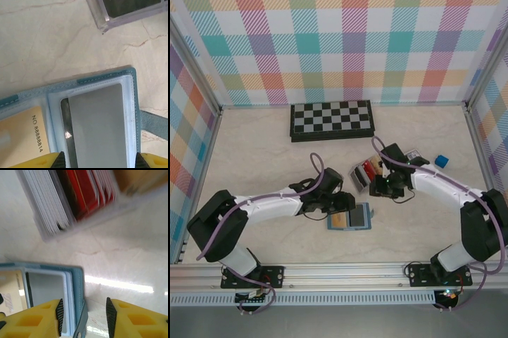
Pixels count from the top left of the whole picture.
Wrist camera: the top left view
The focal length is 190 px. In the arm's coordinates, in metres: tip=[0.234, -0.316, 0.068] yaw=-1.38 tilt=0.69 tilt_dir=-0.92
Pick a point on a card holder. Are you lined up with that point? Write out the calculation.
Card holder: at (97, 125)
Spot straight below the gripper: (64, 137)
Offset right in the picture ≈ 0.027 m
Offset up in the picture ≈ 0.003 m
Picture right, in the arm's axes = (cos(yaw), sin(yaw)) = (cos(-1.38), sin(-1.38)) = (0.190, -0.982)
Picture up, in the arm's axes = (-sin(yaw), cos(yaw)) = (0.982, 0.190)
Move = offset right * picture right + offset up * picture up = 0.027 * (0.190, -0.982) + 0.003 * (0.982, 0.190) = (0.008, -0.026) m
Goal = tip + move = (0.234, -0.316) + (0.008, -0.026) = (0.242, -0.342) m
Distance to move = sqrt(0.008^2 + (-0.026)^2) = 0.027 m
Lined up (within 0.02 m)? 0.027 >= 0.02, so no
